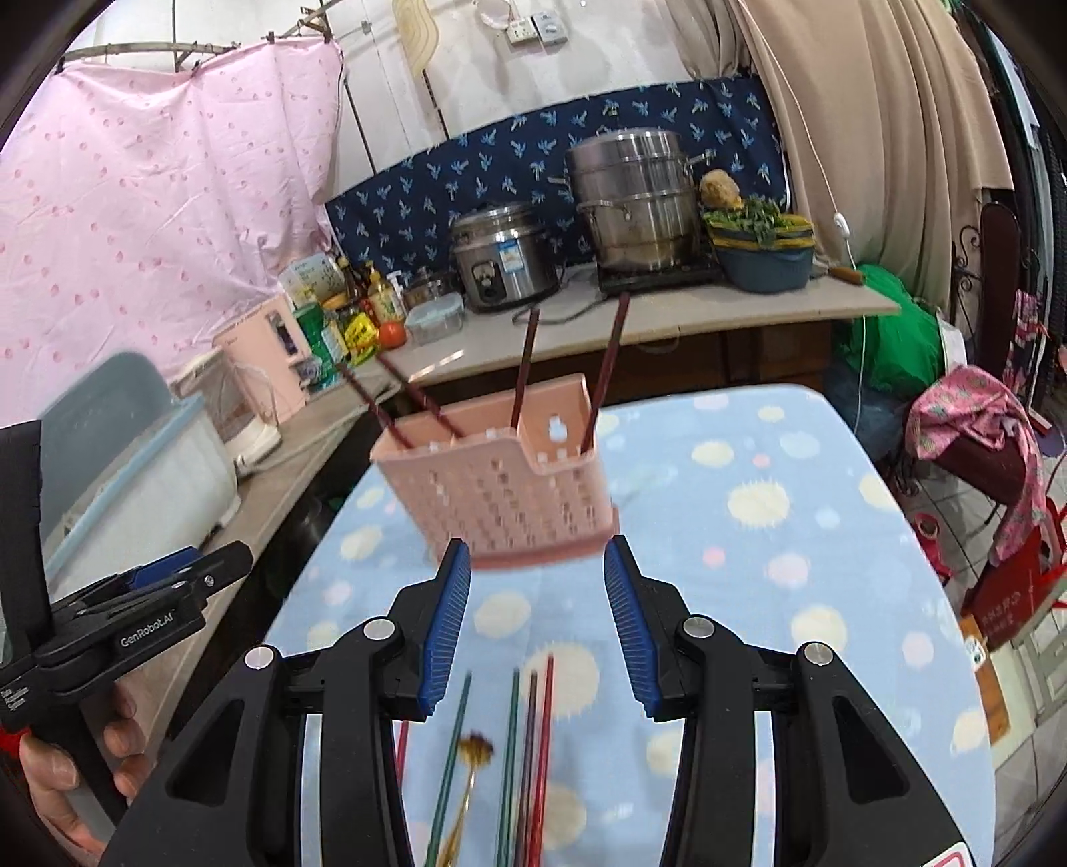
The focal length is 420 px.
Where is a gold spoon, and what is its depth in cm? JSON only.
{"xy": [475, 751], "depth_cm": 23.3}
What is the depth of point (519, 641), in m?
0.312
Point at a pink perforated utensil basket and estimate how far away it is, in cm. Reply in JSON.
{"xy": [520, 495], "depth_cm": 33.0}
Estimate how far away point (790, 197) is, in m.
0.818
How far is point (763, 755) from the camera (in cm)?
17.6
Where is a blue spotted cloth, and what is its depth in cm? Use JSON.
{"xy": [394, 221], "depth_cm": 113.6}
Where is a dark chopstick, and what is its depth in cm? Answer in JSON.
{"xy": [624, 299], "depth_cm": 29.7}
